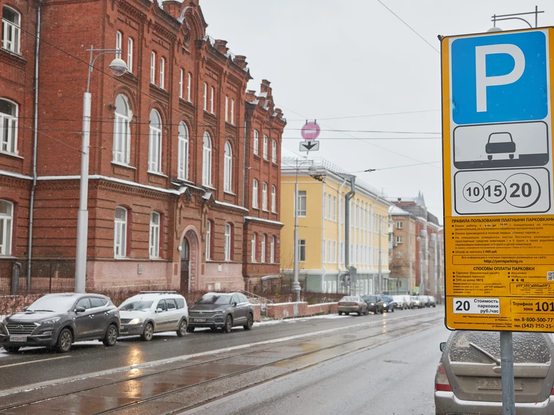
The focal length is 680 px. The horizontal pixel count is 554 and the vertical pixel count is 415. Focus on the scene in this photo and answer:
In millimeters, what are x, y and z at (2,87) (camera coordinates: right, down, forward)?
(-11544, -5049, 29008)

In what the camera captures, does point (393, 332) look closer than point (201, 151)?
Yes

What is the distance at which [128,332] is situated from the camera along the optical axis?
22.2 m

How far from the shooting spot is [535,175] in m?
4.16

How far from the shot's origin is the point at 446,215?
4.27 meters

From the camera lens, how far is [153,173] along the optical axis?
1393 inches

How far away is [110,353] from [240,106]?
102 ft

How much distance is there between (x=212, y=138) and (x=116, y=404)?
3356 cm

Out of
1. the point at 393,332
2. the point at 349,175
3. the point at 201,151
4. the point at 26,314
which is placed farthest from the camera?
the point at 349,175

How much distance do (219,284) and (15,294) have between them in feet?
66.0

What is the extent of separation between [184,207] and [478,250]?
114 ft

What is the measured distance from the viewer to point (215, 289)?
42.2 m

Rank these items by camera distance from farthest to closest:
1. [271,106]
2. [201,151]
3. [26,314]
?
1. [271,106]
2. [201,151]
3. [26,314]

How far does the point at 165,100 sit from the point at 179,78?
2.26 meters

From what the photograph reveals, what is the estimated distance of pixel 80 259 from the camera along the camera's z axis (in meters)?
21.9

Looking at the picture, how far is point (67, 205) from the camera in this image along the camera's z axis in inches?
1223

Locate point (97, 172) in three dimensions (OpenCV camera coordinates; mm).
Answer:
(-7985, -1577, 30592)

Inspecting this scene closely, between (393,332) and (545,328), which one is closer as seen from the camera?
(545,328)

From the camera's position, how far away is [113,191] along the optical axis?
1248 inches

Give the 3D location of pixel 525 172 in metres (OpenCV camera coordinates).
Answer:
(1.53, -0.21, 4.18)

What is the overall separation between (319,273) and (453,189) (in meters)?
61.1

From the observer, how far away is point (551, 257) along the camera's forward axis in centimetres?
403

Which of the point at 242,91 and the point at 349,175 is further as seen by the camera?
the point at 349,175
